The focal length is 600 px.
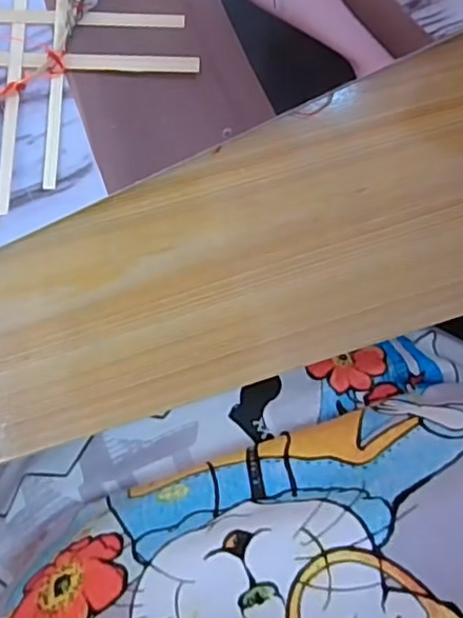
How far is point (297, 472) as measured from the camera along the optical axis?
228mm

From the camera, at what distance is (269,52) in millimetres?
229

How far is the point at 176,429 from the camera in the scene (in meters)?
0.271

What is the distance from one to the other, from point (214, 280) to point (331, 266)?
0.163ft

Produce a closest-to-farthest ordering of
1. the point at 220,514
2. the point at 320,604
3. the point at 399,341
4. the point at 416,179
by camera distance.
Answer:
the point at 320,604 → the point at 220,514 → the point at 416,179 → the point at 399,341

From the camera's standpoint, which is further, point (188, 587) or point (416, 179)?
point (416, 179)

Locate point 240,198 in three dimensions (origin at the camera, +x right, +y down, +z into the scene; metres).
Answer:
(0.003, -0.045, 0.242)

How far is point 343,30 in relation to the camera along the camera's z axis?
0.231 m

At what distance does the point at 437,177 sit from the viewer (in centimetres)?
25.6

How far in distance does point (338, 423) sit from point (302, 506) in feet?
0.132

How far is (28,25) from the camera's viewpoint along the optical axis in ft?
0.682

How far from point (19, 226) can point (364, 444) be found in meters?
0.146

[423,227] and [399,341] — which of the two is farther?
[399,341]

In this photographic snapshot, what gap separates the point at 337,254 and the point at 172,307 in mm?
72

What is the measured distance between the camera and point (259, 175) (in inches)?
9.52

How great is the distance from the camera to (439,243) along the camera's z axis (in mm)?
262

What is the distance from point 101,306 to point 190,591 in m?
0.100

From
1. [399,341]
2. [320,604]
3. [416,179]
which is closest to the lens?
[320,604]

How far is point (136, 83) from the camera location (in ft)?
0.724

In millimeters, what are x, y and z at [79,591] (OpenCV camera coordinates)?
(-49, 87, 207)

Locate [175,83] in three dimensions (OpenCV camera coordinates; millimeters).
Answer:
(-22, -88, 224)

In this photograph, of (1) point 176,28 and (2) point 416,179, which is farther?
(2) point 416,179
